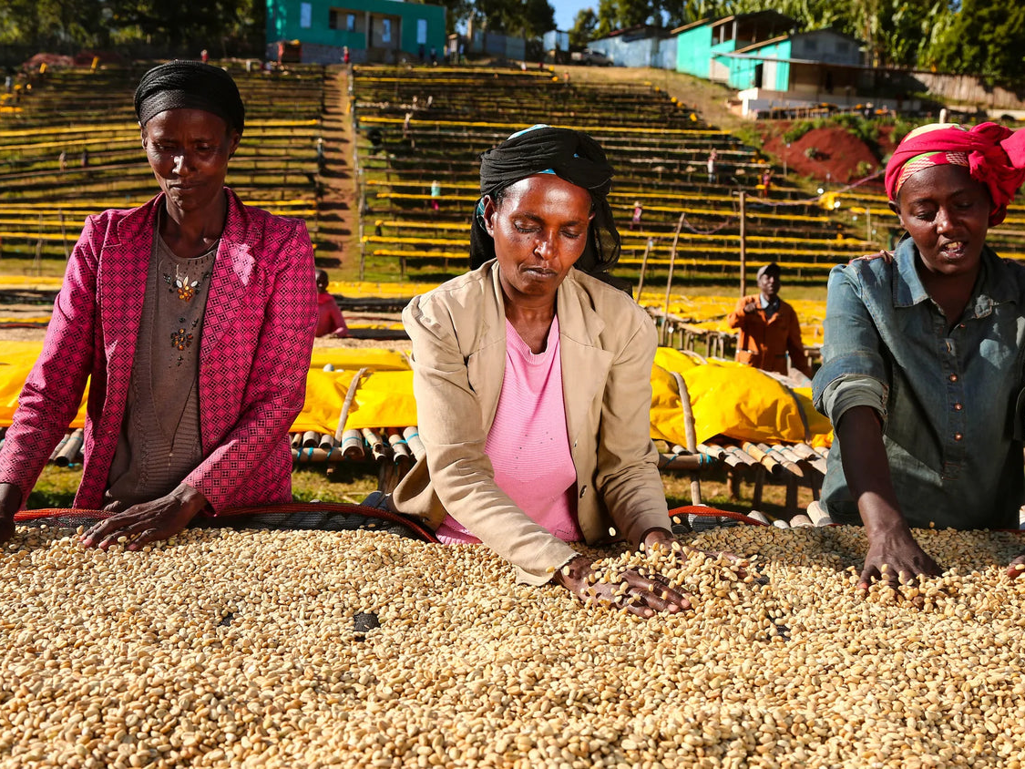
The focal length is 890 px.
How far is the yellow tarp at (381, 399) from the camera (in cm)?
443.8
